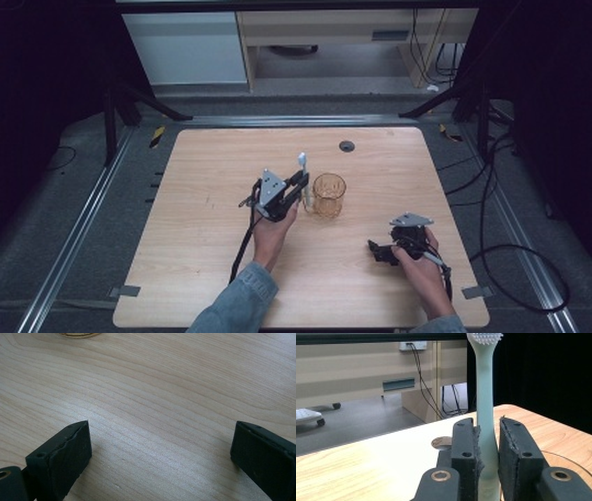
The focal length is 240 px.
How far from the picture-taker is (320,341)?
0.99m

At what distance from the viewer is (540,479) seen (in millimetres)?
75

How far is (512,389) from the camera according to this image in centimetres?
154.7

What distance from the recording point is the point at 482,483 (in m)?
0.10

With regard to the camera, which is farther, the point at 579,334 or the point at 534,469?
the point at 579,334

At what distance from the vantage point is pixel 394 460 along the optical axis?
0.35 meters

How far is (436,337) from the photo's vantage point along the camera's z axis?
1234 mm

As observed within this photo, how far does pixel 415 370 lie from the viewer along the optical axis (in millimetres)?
1584

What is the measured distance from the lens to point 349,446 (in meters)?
0.39

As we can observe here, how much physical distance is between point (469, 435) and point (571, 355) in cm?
125.7

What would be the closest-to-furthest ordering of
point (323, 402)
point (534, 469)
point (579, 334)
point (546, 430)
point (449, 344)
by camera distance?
point (534, 469) → point (546, 430) → point (579, 334) → point (323, 402) → point (449, 344)

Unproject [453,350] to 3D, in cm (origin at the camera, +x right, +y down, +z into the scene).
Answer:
(6.9, -46.0, 168.7)

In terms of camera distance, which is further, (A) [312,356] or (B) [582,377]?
(A) [312,356]

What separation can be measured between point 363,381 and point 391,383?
17.2 centimetres

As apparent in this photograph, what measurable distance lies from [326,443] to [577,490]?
1.74m

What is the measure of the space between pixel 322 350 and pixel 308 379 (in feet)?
0.54

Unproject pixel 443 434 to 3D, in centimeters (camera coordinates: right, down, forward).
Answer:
(0.0, 3.2, 43.1)

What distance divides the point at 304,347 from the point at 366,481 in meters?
1.16

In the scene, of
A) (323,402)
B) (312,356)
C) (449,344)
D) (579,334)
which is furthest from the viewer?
(449,344)

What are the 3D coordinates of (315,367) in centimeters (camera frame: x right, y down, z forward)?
(-65.5, -25.1, 127.6)

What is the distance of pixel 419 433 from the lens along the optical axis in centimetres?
43.7

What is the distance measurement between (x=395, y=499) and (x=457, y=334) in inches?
45.47

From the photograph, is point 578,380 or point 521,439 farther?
point 578,380
